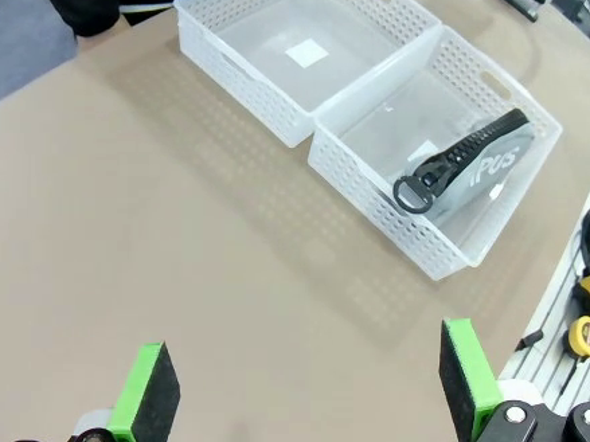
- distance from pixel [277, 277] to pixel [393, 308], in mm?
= 122
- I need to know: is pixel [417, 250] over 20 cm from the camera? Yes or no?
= yes
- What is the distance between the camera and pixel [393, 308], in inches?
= 19.0
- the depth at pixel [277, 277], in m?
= 0.466
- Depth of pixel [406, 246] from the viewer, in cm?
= 50.2
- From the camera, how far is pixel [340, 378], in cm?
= 43.6
